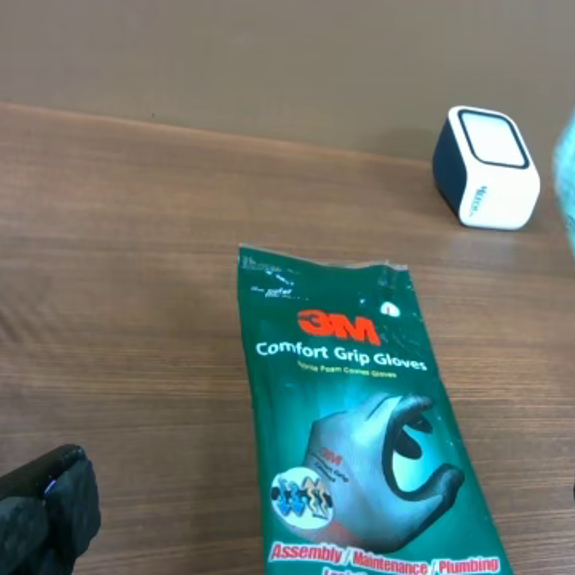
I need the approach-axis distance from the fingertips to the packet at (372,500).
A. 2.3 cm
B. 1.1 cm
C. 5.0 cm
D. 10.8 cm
D.
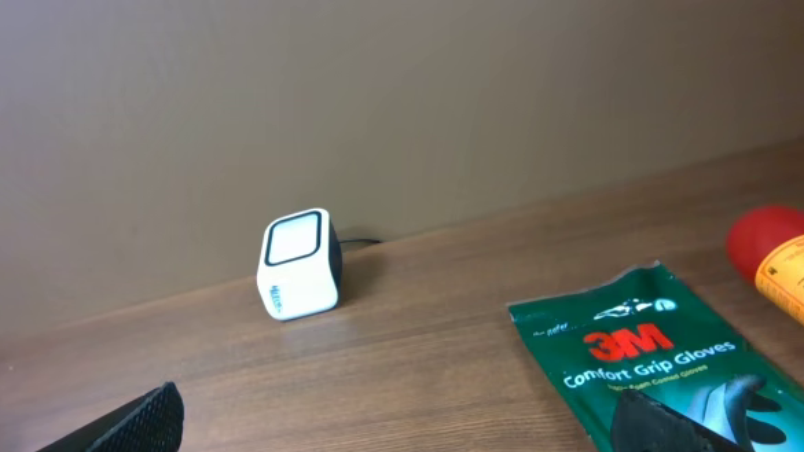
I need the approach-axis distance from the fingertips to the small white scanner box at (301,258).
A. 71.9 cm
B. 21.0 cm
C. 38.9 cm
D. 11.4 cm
C.
